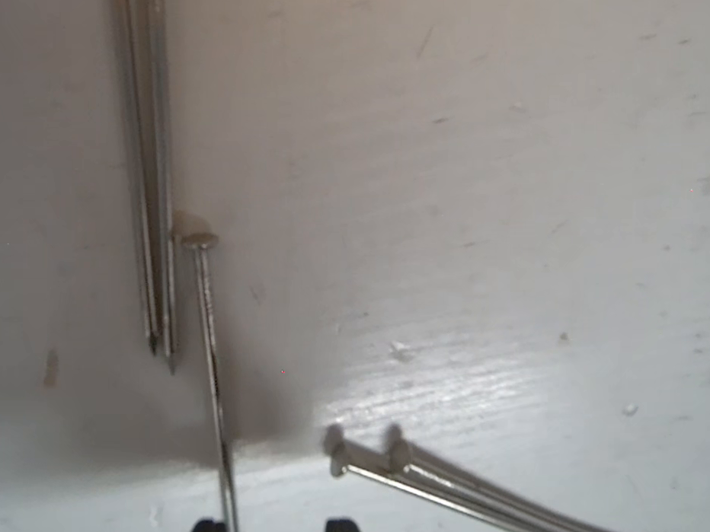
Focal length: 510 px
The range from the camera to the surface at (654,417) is 12.9 centimetres.
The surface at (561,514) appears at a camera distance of 13.0 centimetres.
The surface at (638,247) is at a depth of 11.6 centimetres.
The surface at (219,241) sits 9.6 centimetres from the camera.
